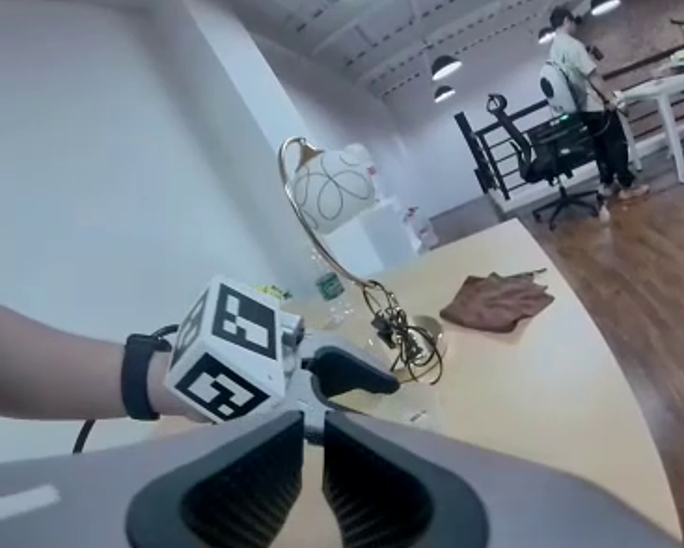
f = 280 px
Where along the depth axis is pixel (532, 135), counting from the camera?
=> 2078 millimeters.
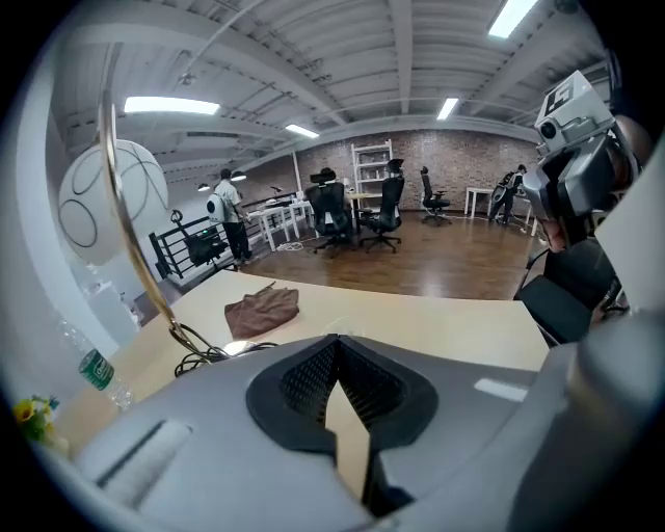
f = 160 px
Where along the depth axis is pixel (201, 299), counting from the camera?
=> 415 millimeters.
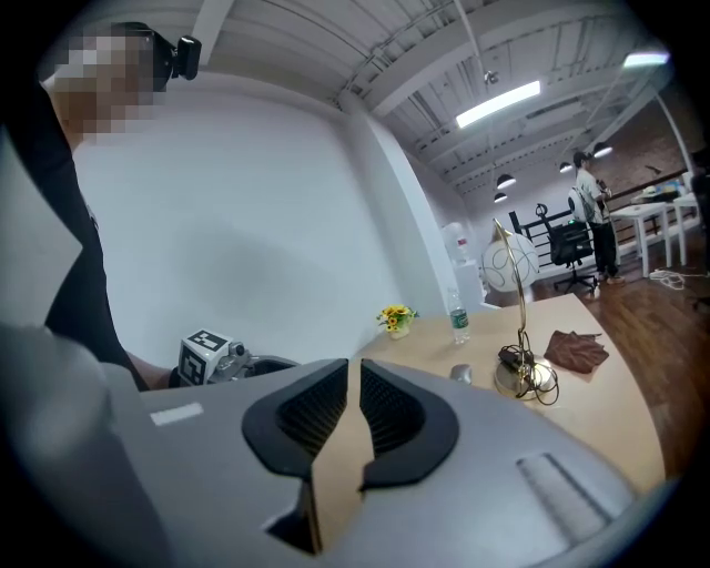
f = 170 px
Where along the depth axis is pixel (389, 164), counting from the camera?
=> 1149 millimeters.
